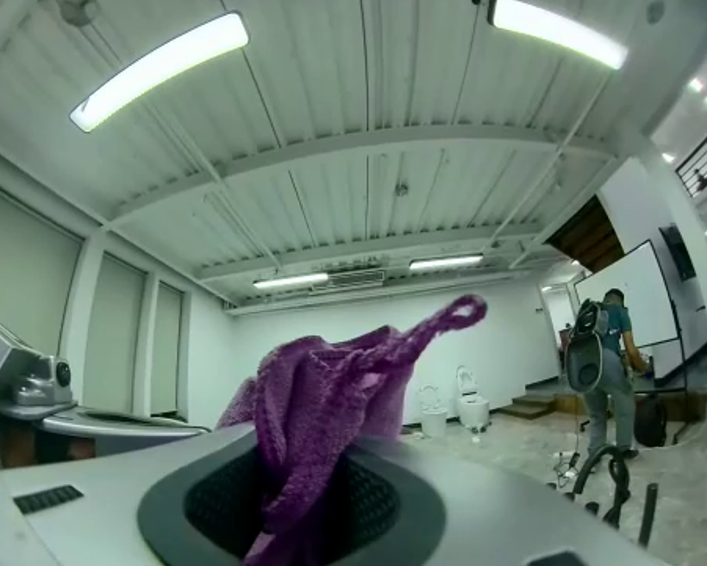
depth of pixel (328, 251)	140 inches.
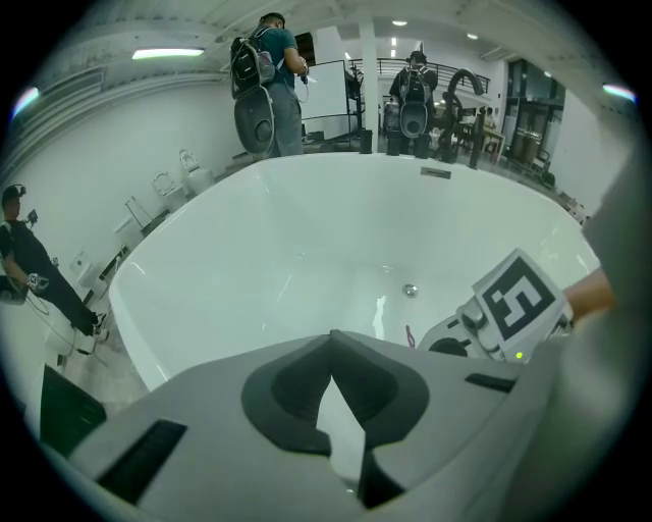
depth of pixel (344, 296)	24 inches.
